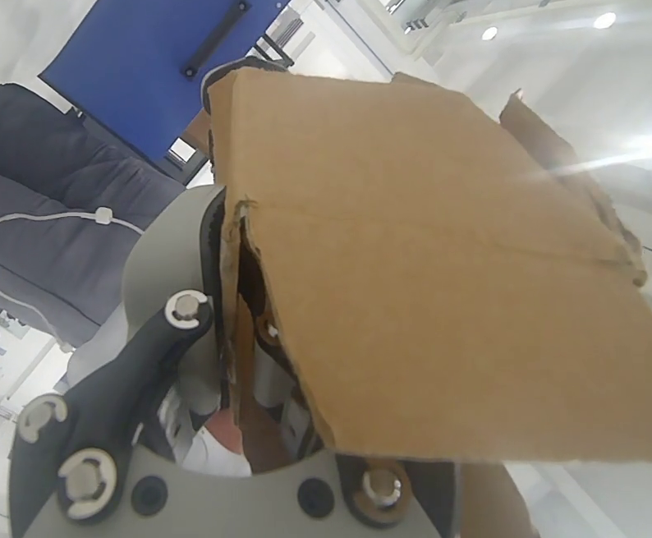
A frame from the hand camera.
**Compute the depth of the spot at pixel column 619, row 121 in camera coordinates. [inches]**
181.6 inches

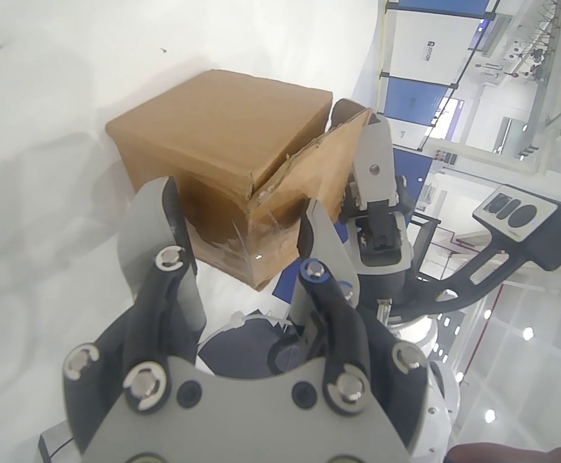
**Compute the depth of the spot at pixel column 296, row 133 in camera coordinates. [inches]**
4.6 inches

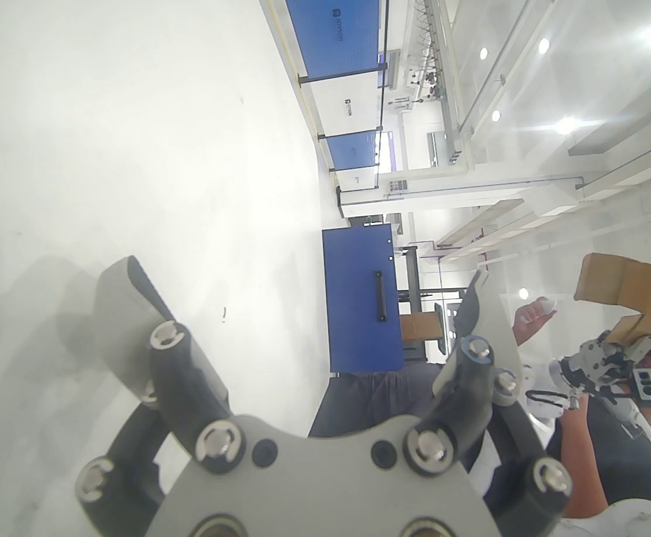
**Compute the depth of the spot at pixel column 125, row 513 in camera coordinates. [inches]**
2.5 inches

